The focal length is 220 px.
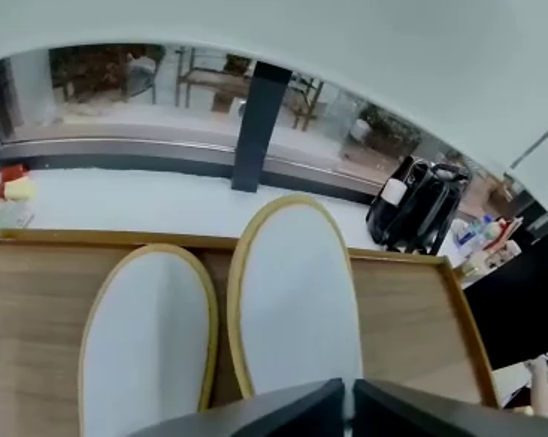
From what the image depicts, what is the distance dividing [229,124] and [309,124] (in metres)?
0.289

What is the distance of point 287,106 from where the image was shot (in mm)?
791

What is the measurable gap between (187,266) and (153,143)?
640mm

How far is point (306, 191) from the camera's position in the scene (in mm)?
775

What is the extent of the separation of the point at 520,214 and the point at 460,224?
0.655 m

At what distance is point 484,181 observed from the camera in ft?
3.222

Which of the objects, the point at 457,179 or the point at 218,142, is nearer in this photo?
the point at 457,179

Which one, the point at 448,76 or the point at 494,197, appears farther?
the point at 494,197

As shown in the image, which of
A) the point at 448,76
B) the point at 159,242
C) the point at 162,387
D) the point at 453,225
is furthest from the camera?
the point at 453,225

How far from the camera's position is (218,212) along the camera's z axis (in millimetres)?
636

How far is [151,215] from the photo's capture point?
587mm

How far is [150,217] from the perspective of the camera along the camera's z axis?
1.913ft

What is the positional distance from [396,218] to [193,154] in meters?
0.639

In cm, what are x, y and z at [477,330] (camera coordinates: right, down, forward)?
(27.3, 14.6, 20.0)

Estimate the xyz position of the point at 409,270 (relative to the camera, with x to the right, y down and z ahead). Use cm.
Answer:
(18.1, 6.6, 26.1)

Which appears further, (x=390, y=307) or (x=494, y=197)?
(x=494, y=197)

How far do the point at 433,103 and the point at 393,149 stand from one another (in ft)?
1.479

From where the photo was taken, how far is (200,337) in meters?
0.169

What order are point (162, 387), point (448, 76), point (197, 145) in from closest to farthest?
point (162, 387) → point (448, 76) → point (197, 145)

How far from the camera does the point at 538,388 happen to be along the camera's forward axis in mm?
284

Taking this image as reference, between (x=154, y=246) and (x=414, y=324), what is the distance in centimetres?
28.9

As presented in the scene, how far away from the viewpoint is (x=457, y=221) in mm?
885

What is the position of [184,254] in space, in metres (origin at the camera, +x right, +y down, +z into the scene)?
(-0.081, 0.029, 0.206)
